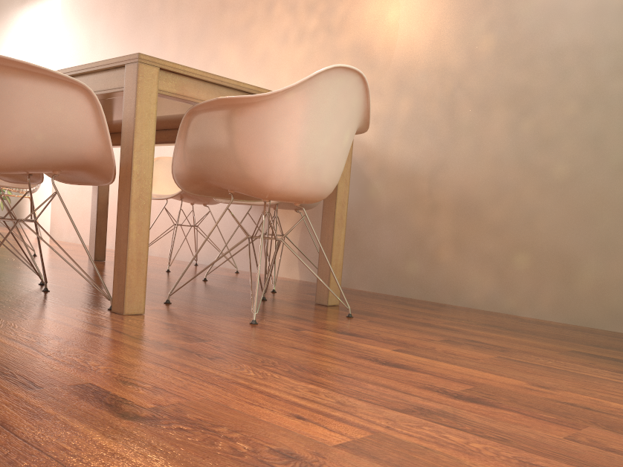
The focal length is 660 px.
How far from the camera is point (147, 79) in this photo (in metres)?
2.09

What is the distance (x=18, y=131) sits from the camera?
1.95m

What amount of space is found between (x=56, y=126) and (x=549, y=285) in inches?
82.2

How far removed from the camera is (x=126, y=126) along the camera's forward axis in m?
2.10

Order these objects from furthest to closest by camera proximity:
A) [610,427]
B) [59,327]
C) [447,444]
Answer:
1. [59,327]
2. [610,427]
3. [447,444]

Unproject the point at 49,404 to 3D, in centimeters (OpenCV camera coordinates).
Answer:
(-43, 28, 108)

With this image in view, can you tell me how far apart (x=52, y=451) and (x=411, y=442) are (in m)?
0.53

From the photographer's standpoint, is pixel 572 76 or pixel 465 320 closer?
pixel 465 320

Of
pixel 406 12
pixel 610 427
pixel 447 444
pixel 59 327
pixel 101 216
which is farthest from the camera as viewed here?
pixel 101 216

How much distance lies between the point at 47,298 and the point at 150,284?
750 millimetres

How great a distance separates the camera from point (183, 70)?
218 cm

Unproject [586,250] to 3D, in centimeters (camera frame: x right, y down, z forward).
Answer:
(118, 7, 278)

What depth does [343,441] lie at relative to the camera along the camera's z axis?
1.00 metres

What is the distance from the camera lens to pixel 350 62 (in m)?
3.77

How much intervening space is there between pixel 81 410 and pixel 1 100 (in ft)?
3.87

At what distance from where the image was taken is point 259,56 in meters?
4.32

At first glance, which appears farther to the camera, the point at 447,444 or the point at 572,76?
the point at 572,76

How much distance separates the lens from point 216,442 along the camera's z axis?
3.14ft

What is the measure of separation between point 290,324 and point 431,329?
526mm

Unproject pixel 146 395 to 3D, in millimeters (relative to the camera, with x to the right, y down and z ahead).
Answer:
(-300, 293, 1180)

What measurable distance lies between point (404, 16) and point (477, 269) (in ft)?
4.59

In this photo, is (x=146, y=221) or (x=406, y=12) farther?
(x=406, y=12)

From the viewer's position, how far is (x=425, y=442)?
1.03m
